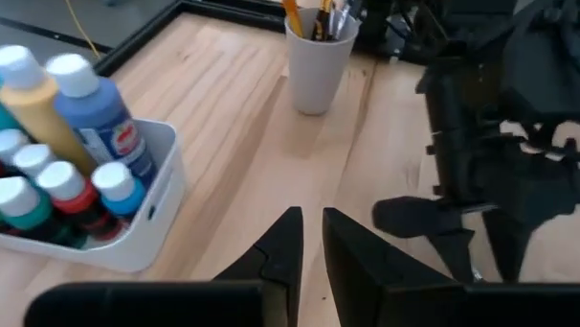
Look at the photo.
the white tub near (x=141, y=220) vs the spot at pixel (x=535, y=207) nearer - the spot at pixel (x=535, y=207)
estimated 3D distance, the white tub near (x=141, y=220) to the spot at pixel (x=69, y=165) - 7.4 cm
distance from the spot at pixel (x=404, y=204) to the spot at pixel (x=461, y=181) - 5.1 cm
